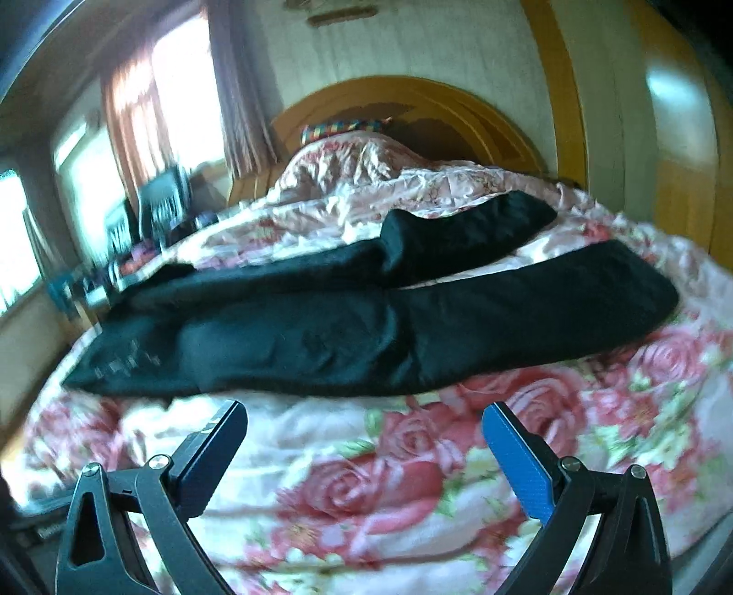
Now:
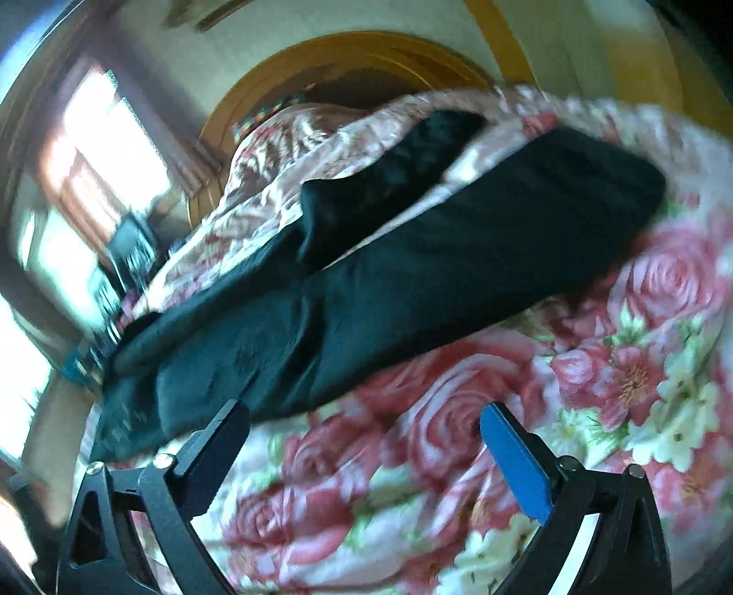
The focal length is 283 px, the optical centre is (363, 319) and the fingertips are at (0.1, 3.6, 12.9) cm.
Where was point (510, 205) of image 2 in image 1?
[570, 287]
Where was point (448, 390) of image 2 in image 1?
[529, 398]
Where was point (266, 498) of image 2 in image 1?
[351, 466]
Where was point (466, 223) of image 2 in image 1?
[535, 291]
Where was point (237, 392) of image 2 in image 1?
[312, 367]
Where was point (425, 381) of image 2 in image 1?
[508, 390]
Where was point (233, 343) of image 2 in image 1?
[296, 323]
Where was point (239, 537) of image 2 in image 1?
[303, 504]
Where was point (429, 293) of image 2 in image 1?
[508, 332]
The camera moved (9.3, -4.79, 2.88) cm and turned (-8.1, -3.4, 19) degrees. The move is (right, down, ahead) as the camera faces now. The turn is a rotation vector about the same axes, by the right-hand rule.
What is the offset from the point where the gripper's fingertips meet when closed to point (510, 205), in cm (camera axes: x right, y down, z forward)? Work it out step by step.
Match in image 1: (570, 287)
Lens distortion: too large to triangulate
Estimated depth ≈ 18.2 cm
Right of the camera ≈ 11.2 cm
Down from the camera ≈ -8.8 cm
Offset = (right, down, depth) - fingertips = (11.2, -8.8, 18.2) - (0.1, 3.6, 12.9) = (11.1, -12.4, 5.3) cm
Would closing now pinch that exact spot? no
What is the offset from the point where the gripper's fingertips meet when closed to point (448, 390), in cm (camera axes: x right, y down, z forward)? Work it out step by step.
Match in image 1: (529, 398)
Lens distortion: too large to triangulate
Estimated depth ≈ 14.6 cm
Right of the camera ≈ 4.6 cm
Down from the camera ≈ 3.9 cm
Offset = (right, down, depth) - fingertips = (4.6, 3.9, 14.6) - (0.1, 3.6, 12.9) = (4.5, 0.3, 1.7) cm
Would closing now pinch that exact spot? no
